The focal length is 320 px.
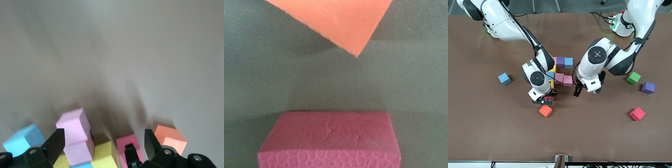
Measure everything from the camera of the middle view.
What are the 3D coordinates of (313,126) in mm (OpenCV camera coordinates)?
(-11, 20, 160)

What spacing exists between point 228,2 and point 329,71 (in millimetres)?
67

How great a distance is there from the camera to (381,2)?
113mm

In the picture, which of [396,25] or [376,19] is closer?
[376,19]

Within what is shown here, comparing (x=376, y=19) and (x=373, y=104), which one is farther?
(x=373, y=104)

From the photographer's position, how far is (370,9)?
0.374 feet

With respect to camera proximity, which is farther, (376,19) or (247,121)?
(247,121)

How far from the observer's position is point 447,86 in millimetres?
178

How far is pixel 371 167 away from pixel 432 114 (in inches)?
2.61

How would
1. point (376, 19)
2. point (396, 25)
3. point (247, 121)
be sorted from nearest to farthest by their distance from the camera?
1. point (376, 19)
2. point (396, 25)
3. point (247, 121)

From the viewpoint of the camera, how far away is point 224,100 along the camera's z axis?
7.54 inches

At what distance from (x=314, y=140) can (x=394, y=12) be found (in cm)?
8.1

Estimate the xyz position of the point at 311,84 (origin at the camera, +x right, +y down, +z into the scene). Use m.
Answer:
(-0.014, 0.000, 0.185)

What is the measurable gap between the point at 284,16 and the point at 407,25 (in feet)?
0.221

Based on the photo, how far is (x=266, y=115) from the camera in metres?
0.192

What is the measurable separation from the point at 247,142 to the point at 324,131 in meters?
0.066

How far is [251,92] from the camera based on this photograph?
0.619ft

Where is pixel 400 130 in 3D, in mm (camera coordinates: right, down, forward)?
(38, 27, 187)

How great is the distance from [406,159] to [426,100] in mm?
37

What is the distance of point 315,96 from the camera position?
0.186 meters

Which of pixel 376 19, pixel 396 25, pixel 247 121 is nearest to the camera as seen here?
pixel 376 19

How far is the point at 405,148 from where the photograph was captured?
0.621 ft

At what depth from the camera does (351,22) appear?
0.380 ft
